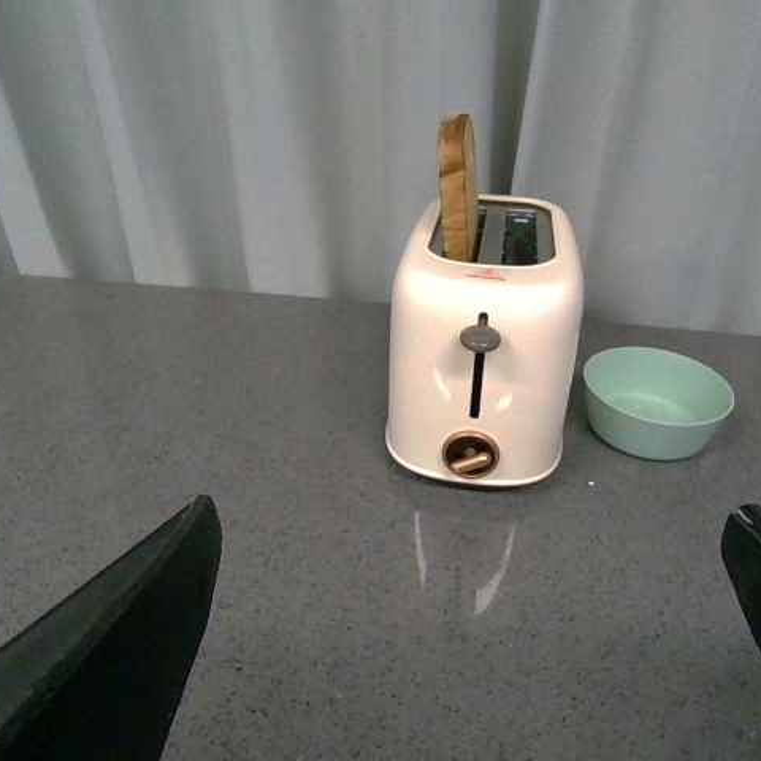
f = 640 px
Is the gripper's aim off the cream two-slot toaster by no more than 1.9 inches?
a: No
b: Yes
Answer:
a
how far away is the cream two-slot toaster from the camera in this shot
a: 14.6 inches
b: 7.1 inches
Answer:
a
